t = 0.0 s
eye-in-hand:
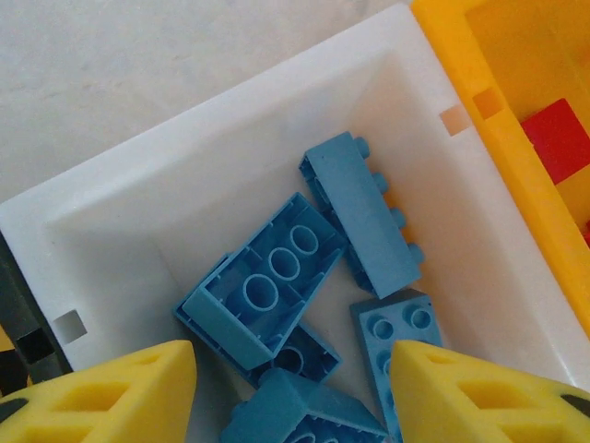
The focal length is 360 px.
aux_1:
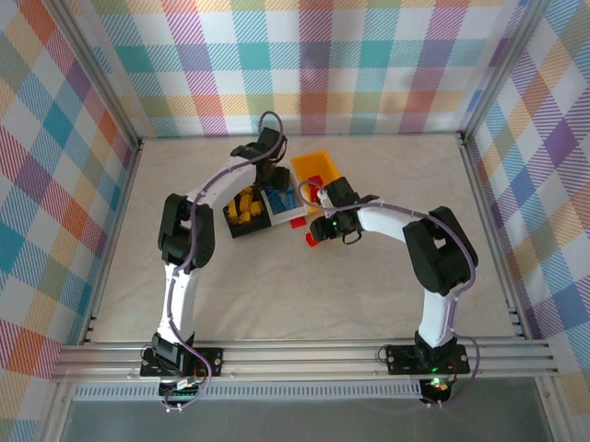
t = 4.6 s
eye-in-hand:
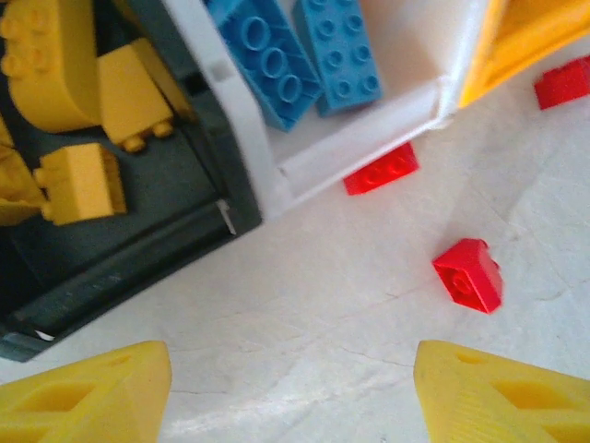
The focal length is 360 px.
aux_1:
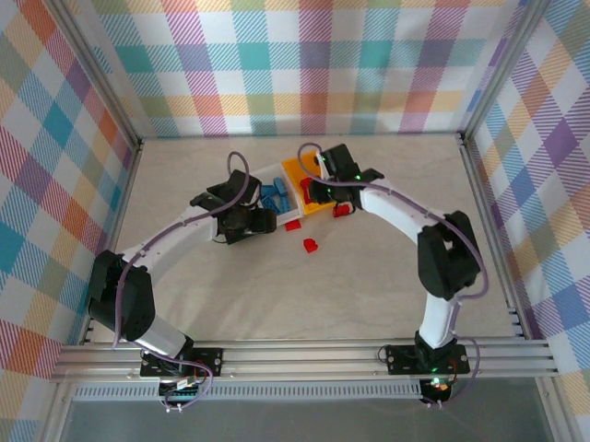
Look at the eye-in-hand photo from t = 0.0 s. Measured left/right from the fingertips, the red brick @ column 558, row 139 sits 11.8 centimeters to the right.
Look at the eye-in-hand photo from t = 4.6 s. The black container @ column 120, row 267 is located 9.2 centimeters from the end effector's fingertips.
